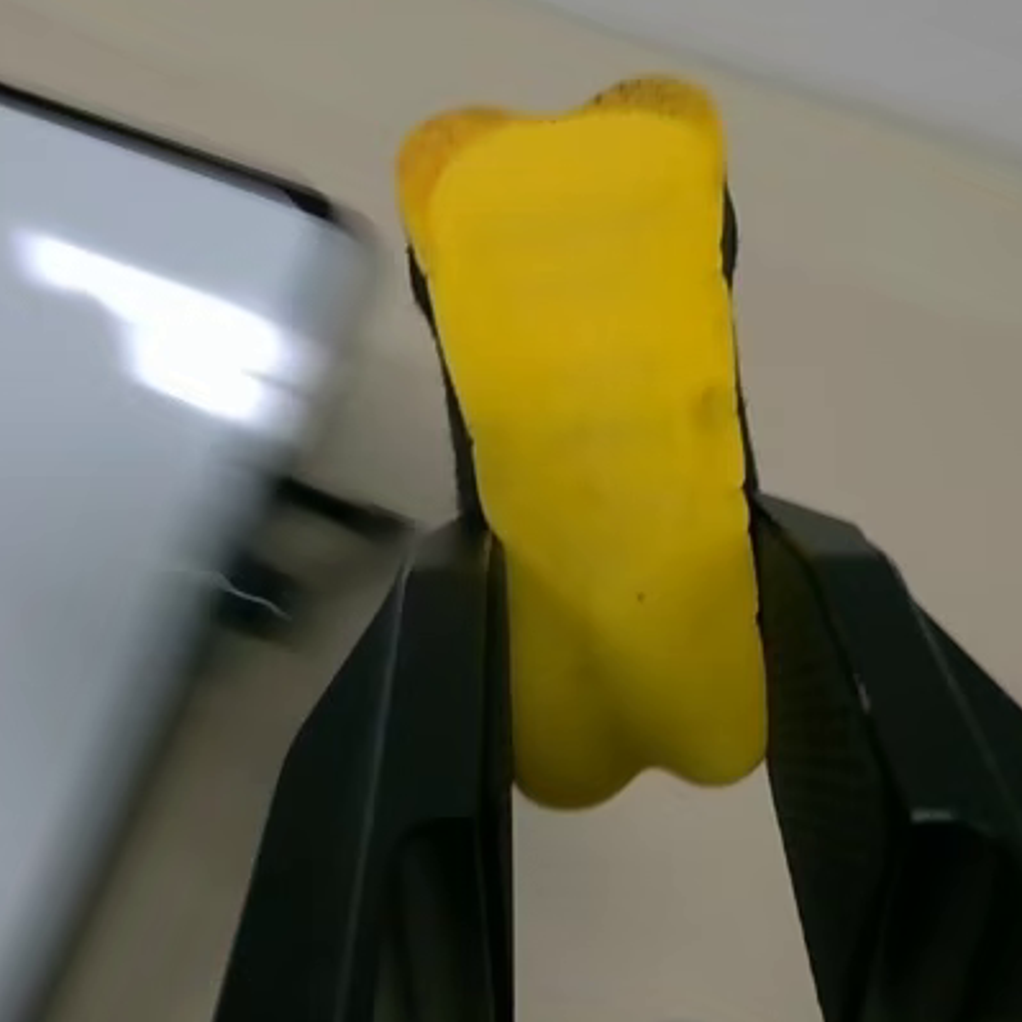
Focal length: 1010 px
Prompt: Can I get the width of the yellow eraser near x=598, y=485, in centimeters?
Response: 2.5 centimeters.

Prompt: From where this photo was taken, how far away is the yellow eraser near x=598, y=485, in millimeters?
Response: 90 millimeters.

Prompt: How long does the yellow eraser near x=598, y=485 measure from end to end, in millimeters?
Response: 60 millimeters.

